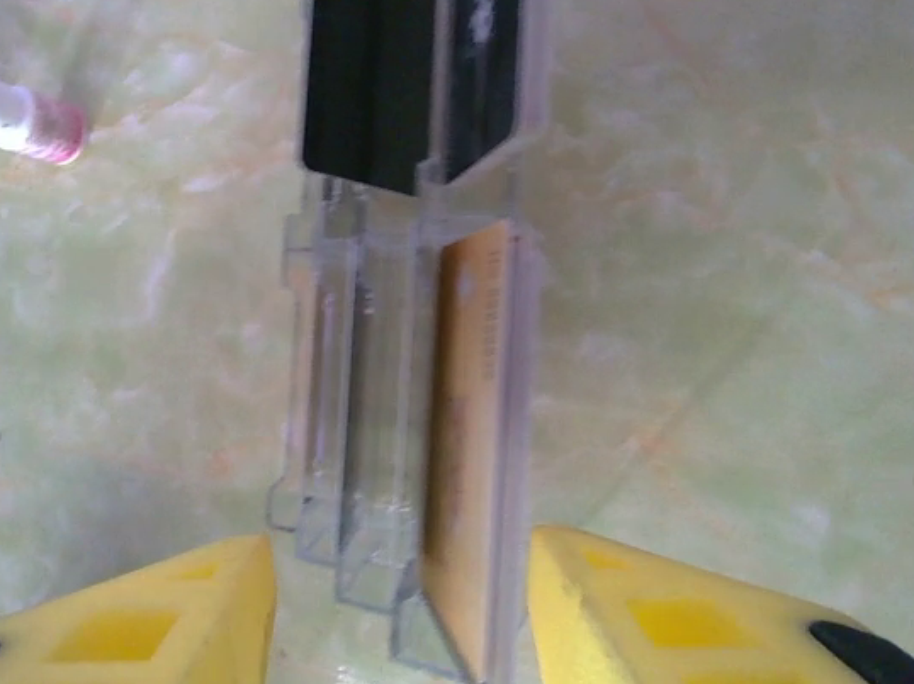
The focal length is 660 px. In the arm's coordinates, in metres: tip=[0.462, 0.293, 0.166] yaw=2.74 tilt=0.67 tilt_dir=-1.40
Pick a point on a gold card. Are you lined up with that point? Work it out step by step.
Gold card: at (471, 437)
Spot straight below the gripper: (474, 510)
Error right in the picture ≈ -0.002 m
Error up in the picture ≈ 0.013 m
Picture right, in the arm's axes = (cos(yaw), sin(yaw)) = (cos(2.74), sin(2.74)) = (-0.920, 0.391)
Picture up, in the arm's axes = (-sin(yaw), cos(yaw)) = (-0.391, -0.920)
Move = error right × picture right + error up × picture up = -0.002 × (-0.920, 0.391) + 0.013 × (-0.391, -0.920) = (-0.003, -0.013) m
Goal = tip + move = (0.462, 0.293) + (-0.003, -0.013) = (0.459, 0.280) m
Length of the move = √((-0.003)² + (-0.013)²) = 0.013 m
Lined up (within 0.02 m)? 0.013 < 0.02, so yes
